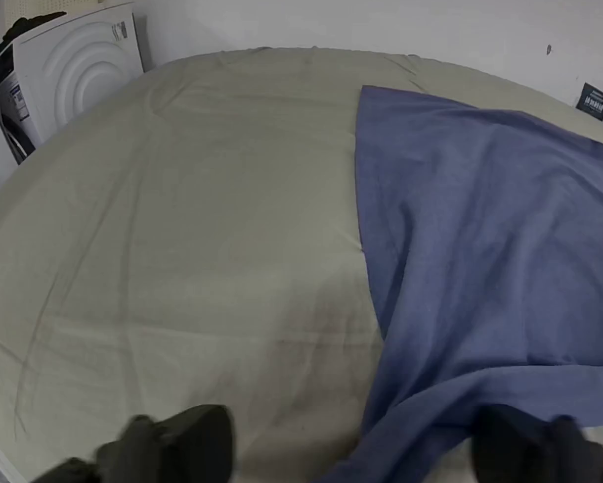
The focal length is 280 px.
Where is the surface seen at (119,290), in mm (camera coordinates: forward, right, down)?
(169, -127, 29)

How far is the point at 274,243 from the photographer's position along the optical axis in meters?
0.18

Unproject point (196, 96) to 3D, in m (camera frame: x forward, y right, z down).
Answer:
(0.429, -0.186, -0.248)

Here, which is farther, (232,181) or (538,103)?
(538,103)

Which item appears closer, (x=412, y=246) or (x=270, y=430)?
(x=270, y=430)

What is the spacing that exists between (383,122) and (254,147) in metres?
0.15

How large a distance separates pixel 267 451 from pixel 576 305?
0.771 feet

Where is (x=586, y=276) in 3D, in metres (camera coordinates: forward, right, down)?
(0.151, 0.238, 0.020)

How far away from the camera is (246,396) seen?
0.388 ft

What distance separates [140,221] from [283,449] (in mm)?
202

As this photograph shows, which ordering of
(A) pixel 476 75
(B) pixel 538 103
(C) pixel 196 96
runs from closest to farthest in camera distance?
(C) pixel 196 96 < (B) pixel 538 103 < (A) pixel 476 75

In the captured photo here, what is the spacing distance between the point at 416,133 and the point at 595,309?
24.8 centimetres

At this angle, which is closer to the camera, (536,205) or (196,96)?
(536,205)

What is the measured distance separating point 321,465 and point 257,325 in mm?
77

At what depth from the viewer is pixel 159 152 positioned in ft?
0.97

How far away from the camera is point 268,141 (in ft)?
0.92

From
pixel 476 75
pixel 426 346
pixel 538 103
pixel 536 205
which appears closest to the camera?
pixel 426 346

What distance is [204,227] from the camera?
0.20 m

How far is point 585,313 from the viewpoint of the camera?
0.13 meters

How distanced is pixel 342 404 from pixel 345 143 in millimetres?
233

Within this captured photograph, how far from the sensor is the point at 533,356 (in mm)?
123

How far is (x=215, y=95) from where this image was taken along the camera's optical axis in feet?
1.36

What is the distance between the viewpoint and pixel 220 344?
0.453 feet
